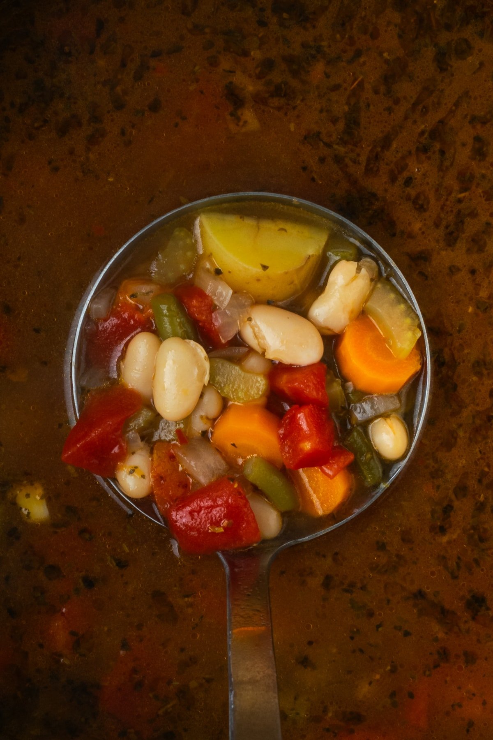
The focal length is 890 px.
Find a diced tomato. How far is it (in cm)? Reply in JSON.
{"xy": [213, 519], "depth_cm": 18.7}
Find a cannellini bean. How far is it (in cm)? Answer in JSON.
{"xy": [179, 377], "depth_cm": 18.6}
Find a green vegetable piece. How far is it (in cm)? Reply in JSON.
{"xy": [393, 318], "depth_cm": 19.7}
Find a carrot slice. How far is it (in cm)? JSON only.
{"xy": [372, 359], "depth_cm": 19.5}
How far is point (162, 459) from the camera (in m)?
0.196
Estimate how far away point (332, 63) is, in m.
0.213
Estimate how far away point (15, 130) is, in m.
0.212
